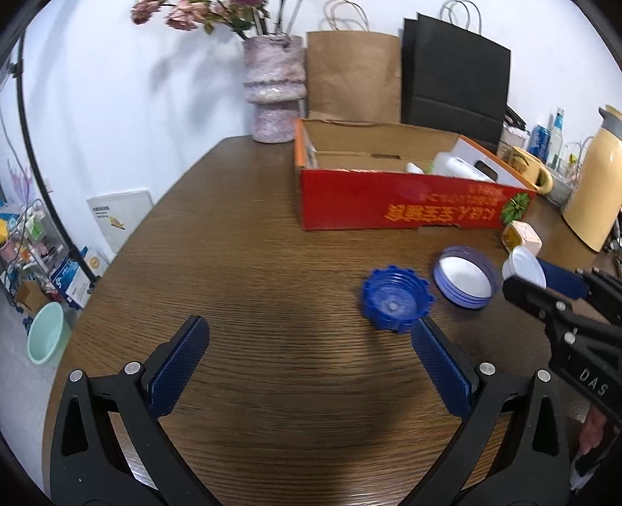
Along the viewing direction, how far away is the surface at (x=341, y=228), in inches? Answer in JSON. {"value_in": 9.6}
Along the viewing direction, how far away is the surface at (x=479, y=325), in inches? Answer in JSON. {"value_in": 6.1}
Along the viewing direction, how far away is the surface at (x=207, y=243), in inches? Answer in JSON. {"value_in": 9.3}
Along the viewing direction, how far away is the surface at (x=120, y=242), in inches? Answer in JSON. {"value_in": 33.1}
